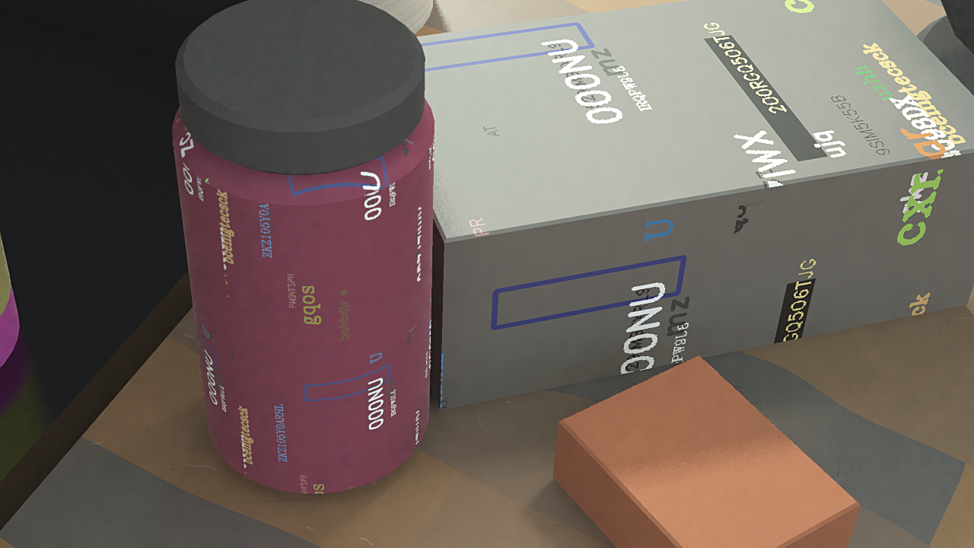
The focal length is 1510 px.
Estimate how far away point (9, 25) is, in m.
0.545
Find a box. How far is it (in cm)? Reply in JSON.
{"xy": [686, 187], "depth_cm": 40.7}
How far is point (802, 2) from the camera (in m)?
0.483
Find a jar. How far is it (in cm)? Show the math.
Location: (308, 237)
Edge pixels: (186, 246), (431, 246)
Apparent size = 431 - 186 = 245 px
Actual size ≈ 5.9 cm
Distance from the camera = focal length × actual size / apparent size = 1510 × 5.9 / 245 = 36.4 cm
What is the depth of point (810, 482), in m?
0.382
